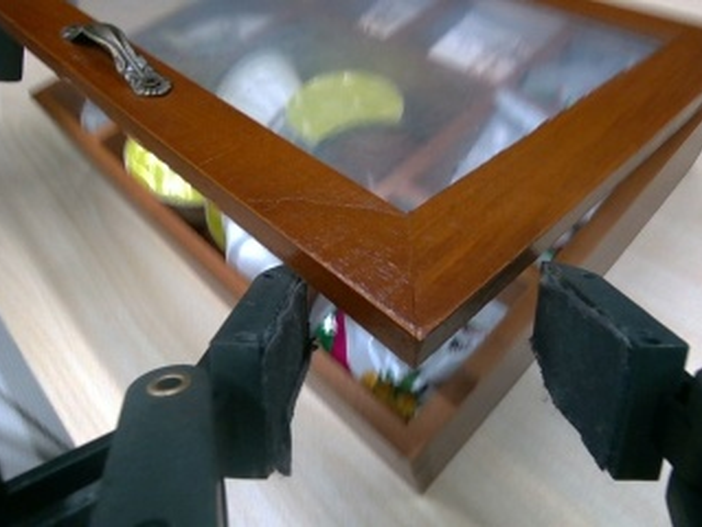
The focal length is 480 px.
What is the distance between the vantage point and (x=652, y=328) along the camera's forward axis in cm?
6.8

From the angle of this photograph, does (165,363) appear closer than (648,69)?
No

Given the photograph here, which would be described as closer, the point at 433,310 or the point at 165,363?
the point at 433,310

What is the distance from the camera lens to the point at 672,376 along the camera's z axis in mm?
64

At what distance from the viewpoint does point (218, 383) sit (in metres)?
0.070

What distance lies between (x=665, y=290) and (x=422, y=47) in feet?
0.480

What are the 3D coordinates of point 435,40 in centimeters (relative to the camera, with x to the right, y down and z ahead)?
(3.9, -10.2, 21.5)

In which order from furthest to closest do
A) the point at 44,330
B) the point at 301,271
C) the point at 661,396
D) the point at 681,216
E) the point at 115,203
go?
1. the point at 115,203
2. the point at 44,330
3. the point at 681,216
4. the point at 301,271
5. the point at 661,396

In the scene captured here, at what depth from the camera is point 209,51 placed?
0.238 meters

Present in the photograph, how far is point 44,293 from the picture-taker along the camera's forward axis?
0.775 feet

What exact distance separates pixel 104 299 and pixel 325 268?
0.594 feet

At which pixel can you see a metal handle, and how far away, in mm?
(121, 53), 154 mm

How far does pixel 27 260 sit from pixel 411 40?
0.720 feet

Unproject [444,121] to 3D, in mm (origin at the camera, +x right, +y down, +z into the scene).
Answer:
(36, -54, 180)

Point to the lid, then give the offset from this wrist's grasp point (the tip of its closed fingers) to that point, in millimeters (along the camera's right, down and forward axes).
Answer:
(378, 220), offset (-10, -17, -19)

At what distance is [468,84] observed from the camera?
191mm

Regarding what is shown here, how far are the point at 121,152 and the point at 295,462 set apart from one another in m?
0.149

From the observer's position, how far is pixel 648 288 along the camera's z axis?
18.2cm

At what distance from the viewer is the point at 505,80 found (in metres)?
0.188
